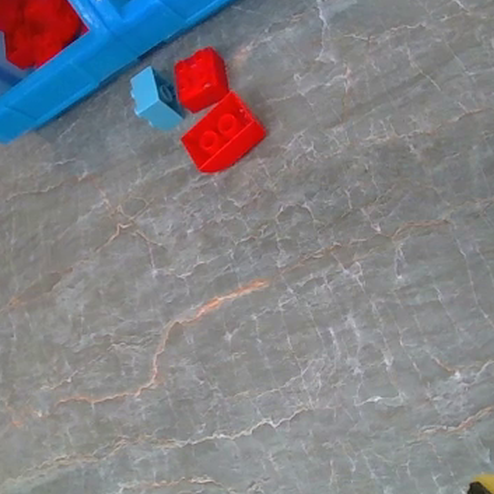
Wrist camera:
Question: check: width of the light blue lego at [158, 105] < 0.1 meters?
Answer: Yes

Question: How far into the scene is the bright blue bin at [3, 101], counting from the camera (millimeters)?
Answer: 433 millimeters or so.

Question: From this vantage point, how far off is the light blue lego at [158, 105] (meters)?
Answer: Somewhere near 0.383 meters.

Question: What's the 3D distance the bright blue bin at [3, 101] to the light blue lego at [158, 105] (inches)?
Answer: Around 5.5 inches.

